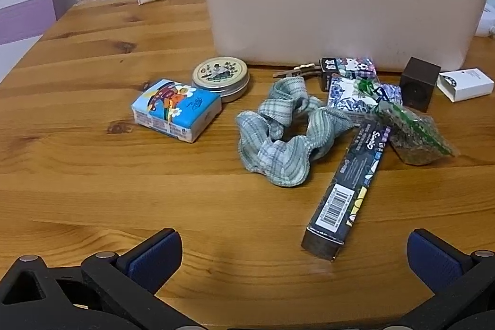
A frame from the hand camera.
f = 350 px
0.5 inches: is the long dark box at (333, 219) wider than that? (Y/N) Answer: Y.
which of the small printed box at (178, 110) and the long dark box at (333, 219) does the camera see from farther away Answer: The small printed box sits farther back.
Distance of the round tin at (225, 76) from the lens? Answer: Around 315 millimeters.
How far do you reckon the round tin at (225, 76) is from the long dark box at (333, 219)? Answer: Best guess: 176 millimeters.
